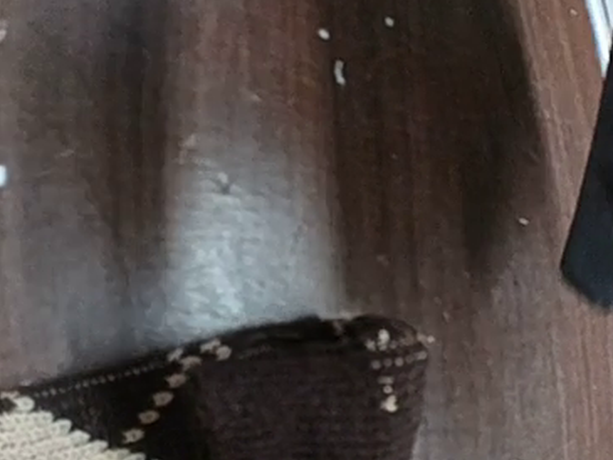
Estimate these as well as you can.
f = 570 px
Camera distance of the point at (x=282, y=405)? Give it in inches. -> Approx. 3.2 inches.
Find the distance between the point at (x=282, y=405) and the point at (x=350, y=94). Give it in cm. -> Approx. 6.5 centimeters.
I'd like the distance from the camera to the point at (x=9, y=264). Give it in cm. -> Approx. 7.2 centimeters.
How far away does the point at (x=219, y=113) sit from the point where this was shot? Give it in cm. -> Approx. 9.6 centimeters.
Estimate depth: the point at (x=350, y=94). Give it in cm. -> Approx. 11.5 centimeters.
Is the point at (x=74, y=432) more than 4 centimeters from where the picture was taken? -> Yes.
